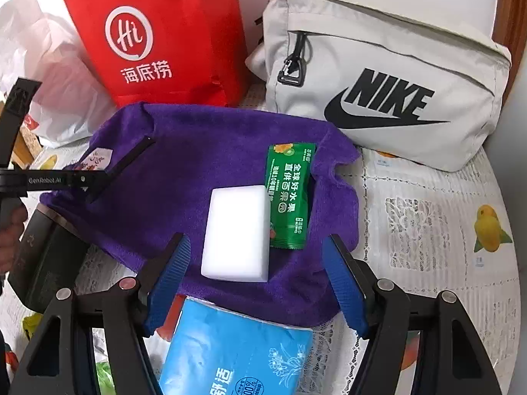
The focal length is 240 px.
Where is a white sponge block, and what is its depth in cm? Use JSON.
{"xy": [235, 251], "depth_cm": 17.3}
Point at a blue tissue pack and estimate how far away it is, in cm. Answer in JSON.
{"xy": [227, 361], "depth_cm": 10.7}
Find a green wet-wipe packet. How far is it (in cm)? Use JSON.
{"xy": [288, 162], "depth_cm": 25.2}
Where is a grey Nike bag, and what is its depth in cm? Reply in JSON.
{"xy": [412, 84], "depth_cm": 18.7}
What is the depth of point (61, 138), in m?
0.33
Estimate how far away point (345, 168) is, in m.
0.25
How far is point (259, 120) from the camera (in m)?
0.28
